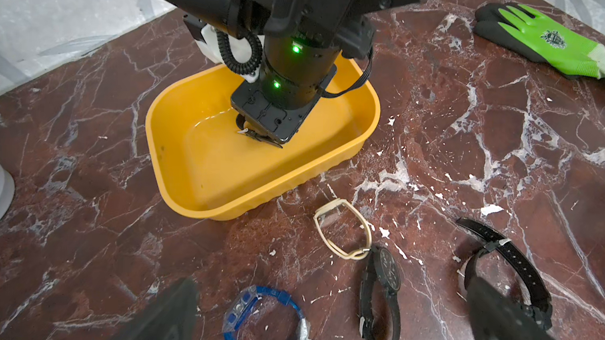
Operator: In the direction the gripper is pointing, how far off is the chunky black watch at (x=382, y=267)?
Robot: approximately 4.6 inches
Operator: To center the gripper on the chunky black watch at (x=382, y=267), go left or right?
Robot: right
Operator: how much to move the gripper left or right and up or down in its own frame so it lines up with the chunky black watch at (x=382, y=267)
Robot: right 1.8 inches, down 5.2 inches
